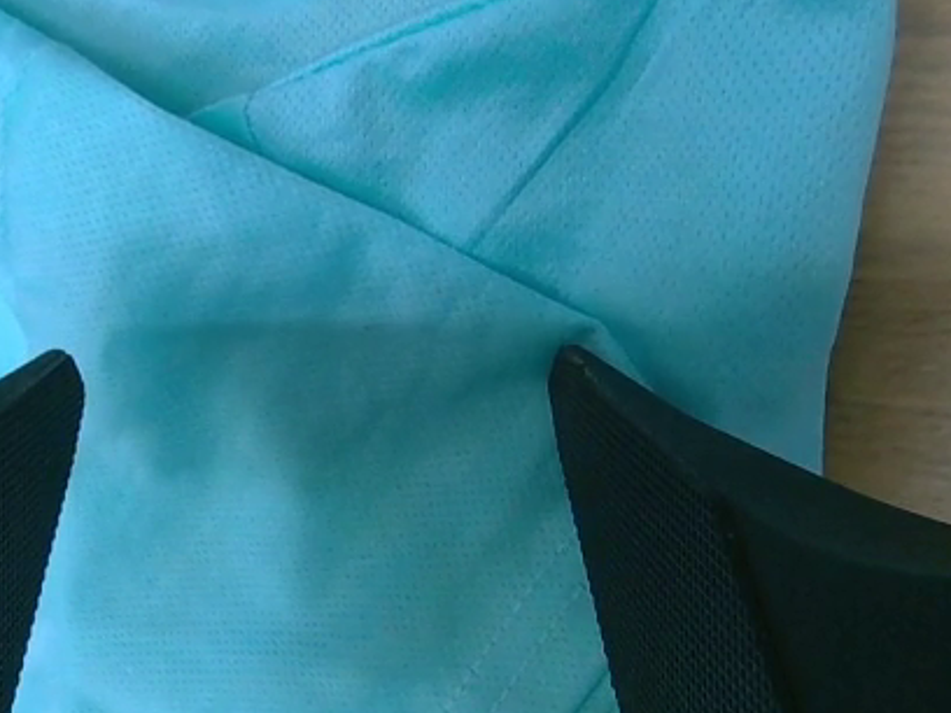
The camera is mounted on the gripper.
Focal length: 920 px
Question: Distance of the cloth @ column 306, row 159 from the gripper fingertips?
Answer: 0.035 meters.

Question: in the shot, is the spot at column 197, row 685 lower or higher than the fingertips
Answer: Lower.

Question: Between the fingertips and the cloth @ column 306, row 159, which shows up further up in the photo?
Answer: The cloth @ column 306, row 159.

